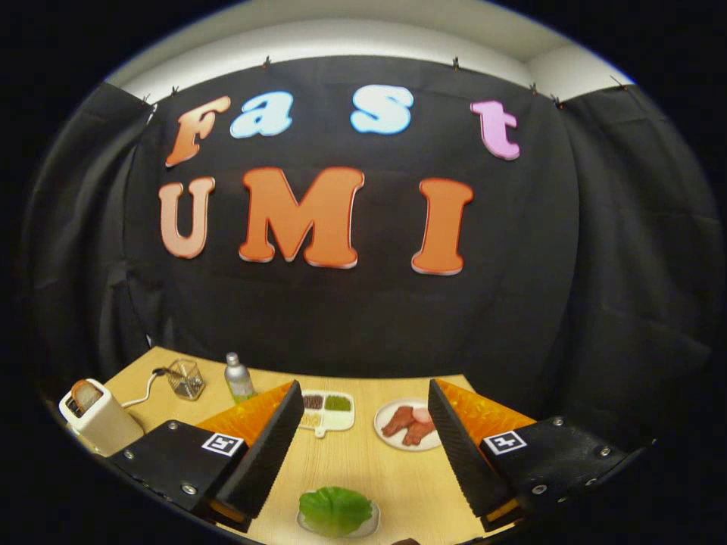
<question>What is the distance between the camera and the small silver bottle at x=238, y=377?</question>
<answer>roughly 46.0 cm</answer>
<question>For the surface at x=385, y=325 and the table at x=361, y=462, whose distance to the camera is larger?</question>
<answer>the surface at x=385, y=325</answer>
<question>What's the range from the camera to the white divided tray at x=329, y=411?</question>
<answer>roughly 49.9 cm</answer>
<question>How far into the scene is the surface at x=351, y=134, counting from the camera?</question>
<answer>roughly 63.4 cm</answer>
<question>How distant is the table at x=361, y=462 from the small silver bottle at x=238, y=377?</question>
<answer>roughly 33.6 cm</answer>
